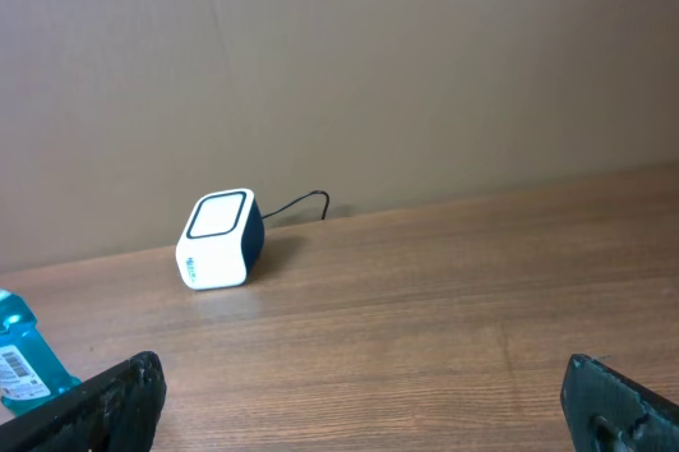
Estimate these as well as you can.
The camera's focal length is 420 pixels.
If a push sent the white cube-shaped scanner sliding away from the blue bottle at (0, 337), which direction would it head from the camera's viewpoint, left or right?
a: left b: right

b

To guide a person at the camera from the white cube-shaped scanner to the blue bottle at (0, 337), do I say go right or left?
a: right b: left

b

